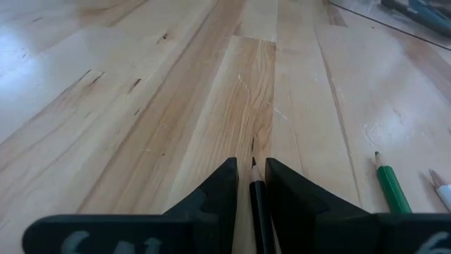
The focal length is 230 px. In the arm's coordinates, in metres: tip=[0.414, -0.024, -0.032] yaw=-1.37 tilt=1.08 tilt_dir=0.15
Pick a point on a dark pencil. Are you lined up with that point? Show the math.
Dark pencil: at (257, 201)
Where the gripper would land if lowered straight down: (247, 174)
Gap right in the picture ≈ 0.004 m
Gap up in the picture ≈ -0.015 m
Picture right, in the arm's axes = (cos(yaw), sin(yaw)) = (cos(-1.37), sin(-1.37)) = (0.199, -0.980)
Picture up, in the arm's axes = (-sin(yaw), cos(yaw)) = (0.980, 0.199)
Move = gap right × picture right + gap up × picture up = 0.004 × (0.199, -0.980) + (-0.015) × (0.980, 0.199) = (-0.014, -0.007) m
Goal = tip + move = (0.414, -0.024) + (-0.014, -0.007) = (0.400, -0.031) m
Distance to move = √((-0.014)² + (-0.007)²) = 0.016 m
Lined up (within 0.02 m)? 0.016 < 0.02, so yes
